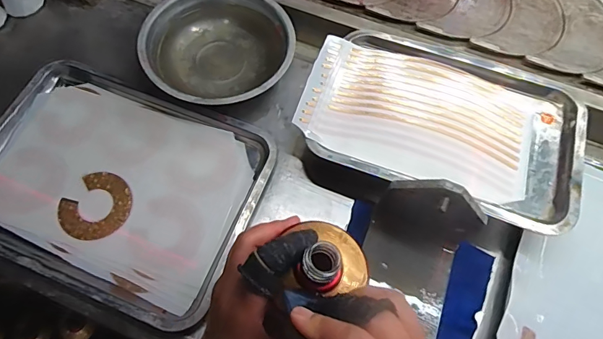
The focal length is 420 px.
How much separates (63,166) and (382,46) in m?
0.44

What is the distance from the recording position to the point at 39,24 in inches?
24.65

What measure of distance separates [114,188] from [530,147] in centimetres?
50.1

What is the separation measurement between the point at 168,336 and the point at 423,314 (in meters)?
0.27

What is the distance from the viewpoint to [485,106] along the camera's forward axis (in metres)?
0.53

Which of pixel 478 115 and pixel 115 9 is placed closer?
pixel 478 115

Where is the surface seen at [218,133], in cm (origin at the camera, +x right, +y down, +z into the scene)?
(-10.7, -4.6, 53.6)

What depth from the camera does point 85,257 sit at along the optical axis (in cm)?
47.5

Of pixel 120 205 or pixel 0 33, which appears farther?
pixel 0 33

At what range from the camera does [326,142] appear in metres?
0.49

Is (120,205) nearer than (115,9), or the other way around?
(120,205)

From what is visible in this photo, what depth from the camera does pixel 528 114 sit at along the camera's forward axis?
0.53 meters

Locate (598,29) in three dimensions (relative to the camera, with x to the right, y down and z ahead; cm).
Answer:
(42.6, -20.2, 62.6)

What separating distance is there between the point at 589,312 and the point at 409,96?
31.5cm

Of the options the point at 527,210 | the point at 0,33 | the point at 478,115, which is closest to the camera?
the point at 527,210

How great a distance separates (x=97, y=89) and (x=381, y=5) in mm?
420

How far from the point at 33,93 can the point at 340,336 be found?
1.731 feet

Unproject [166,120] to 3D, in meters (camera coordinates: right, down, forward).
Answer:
(-0.176, -0.064, 0.540)

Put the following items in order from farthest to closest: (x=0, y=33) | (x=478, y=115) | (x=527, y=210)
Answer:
(x=0, y=33) → (x=478, y=115) → (x=527, y=210)

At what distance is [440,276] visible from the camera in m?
0.48

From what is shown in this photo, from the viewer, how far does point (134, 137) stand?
532 mm

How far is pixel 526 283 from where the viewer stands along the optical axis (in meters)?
0.48

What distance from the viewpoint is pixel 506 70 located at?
1.793ft
